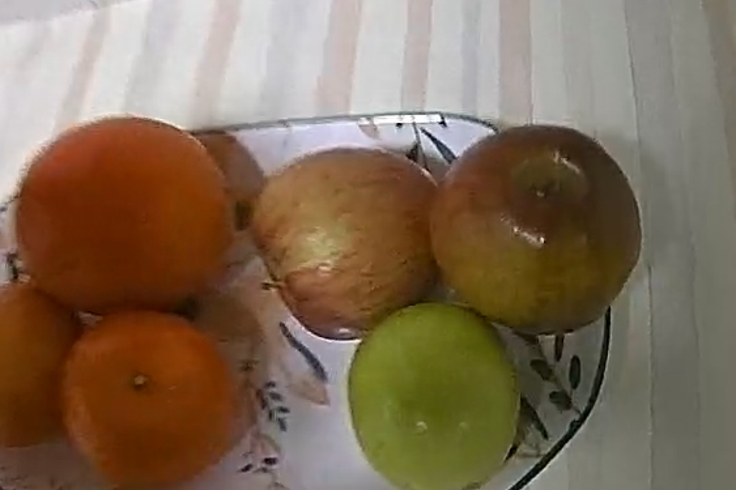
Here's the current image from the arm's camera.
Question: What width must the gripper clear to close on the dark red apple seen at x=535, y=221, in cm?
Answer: 6.3

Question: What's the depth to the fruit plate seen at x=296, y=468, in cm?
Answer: 28.6

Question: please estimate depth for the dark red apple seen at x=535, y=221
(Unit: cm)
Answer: 23.0

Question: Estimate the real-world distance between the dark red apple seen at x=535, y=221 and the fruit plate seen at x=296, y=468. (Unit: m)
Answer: 0.126

